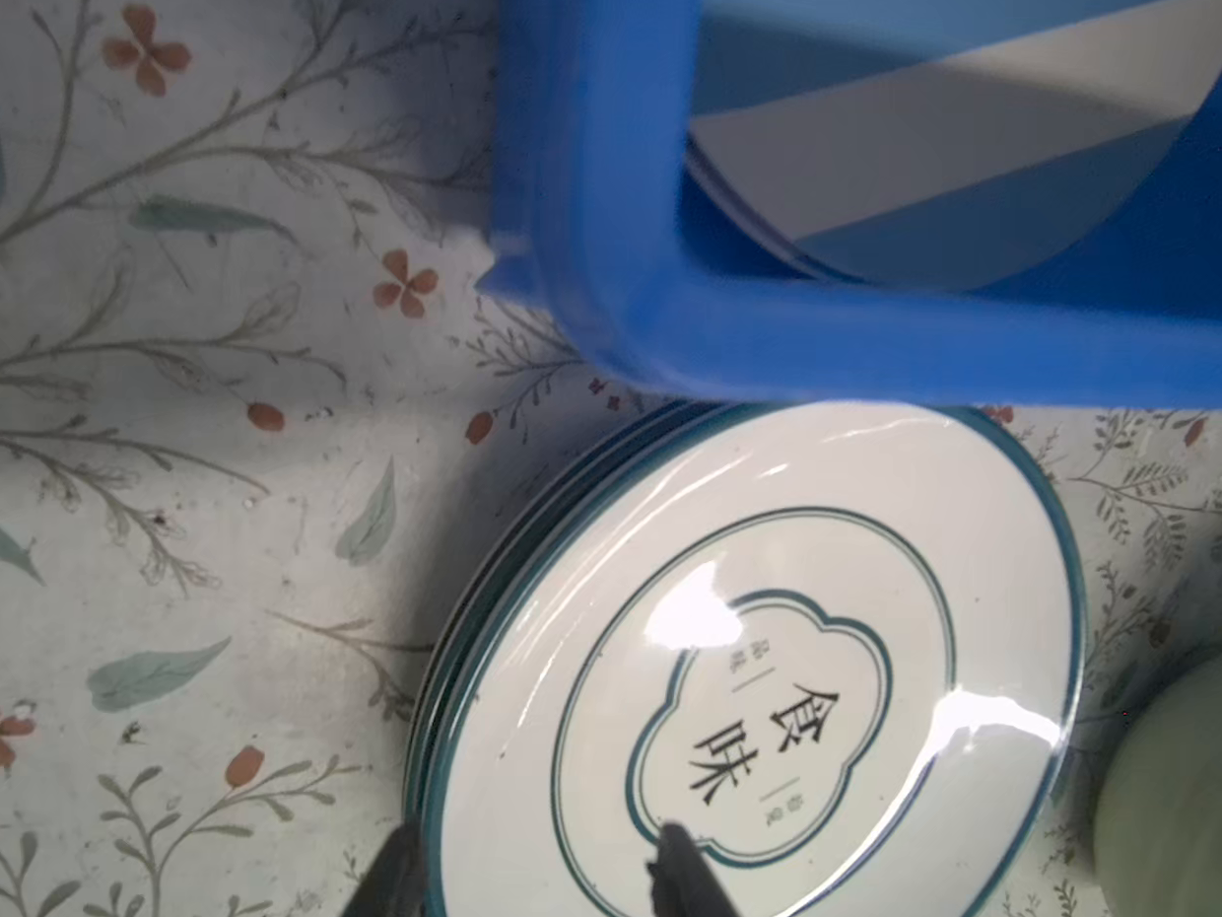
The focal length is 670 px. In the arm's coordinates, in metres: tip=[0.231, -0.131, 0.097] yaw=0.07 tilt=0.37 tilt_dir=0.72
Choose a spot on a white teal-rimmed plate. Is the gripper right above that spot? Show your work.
White teal-rimmed plate: at (772, 654)
Spot straight below the gripper: (451, 672)
Gap right in the image ≈ 0.096 m
Gap up in the image ≈ -0.018 m, ignoring height (the point only appears above the landing spot because of the viewpoint)
Image right, in the arm's axes = (cos(yaw), sin(yaw)) = (cos(0.07), sin(0.07)) = (0.998, 0.070)
Image up, in the arm's axes = (-sin(yaw), cos(yaw)) = (-0.070, 0.998)
Move = gap right × image right + gap up × image up = 0.096 × (0.998, 0.070) + (-0.018) × (-0.070, 0.998) = (0.097, -0.011) m
Target = tip + move = (0.231, -0.131) + (0.097, -0.011) = (0.328, -0.142) m
Length of the move = √(0.097² + (-0.011)²) = 0.098 m
Lined up (within 0.02 m)? 0.098 ≥ 0.02, so no
